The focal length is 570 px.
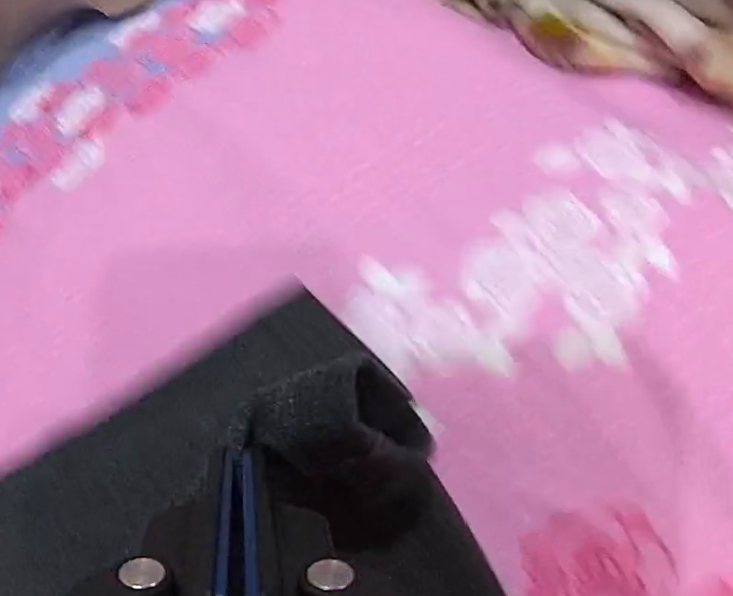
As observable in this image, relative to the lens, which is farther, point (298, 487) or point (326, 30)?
point (326, 30)

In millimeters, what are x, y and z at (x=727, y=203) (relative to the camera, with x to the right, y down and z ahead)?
(124, -32, 164)

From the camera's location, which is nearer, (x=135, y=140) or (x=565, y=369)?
(x=565, y=369)

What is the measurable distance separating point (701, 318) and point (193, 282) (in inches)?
6.77

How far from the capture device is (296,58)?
0.255 meters

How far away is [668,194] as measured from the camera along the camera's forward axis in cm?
17.0

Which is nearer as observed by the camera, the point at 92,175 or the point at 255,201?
the point at 255,201

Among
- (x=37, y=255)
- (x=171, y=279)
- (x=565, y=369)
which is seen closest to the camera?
(x=565, y=369)

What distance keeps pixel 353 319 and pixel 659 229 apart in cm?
10.3

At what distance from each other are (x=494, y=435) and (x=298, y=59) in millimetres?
194

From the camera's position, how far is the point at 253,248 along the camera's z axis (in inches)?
8.02

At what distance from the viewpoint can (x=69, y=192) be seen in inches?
10.11

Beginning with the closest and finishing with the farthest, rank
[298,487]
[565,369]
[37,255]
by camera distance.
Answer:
[298,487]
[565,369]
[37,255]

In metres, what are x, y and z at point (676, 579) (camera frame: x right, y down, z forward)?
(0.079, 0.064, 0.112)

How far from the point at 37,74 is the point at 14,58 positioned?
4.7cm

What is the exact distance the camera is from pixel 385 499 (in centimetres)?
13.0

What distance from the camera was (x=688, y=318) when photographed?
0.147 metres

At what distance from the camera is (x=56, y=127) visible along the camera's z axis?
29.4 centimetres

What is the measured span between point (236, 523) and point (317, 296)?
100 mm

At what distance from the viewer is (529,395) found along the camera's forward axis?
5.86 inches

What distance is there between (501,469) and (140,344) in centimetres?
13.1

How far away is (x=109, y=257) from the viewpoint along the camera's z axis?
0.224 meters

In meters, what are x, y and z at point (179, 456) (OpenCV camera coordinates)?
(-0.056, 0.049, 0.165)
